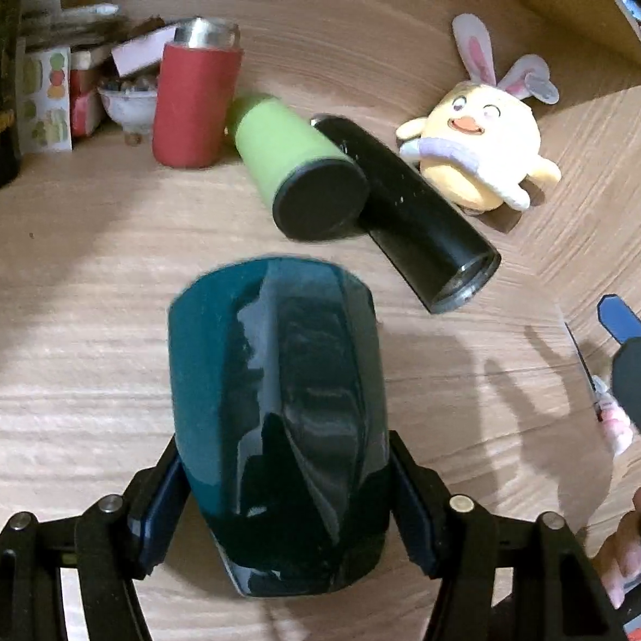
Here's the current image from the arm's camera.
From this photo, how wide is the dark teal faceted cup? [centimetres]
around 5.9 centimeters
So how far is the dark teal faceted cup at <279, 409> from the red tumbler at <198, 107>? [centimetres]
around 23.4 centimeters
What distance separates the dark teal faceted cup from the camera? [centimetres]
around 7.6 centimeters
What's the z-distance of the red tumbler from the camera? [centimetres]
around 19.1 centimeters
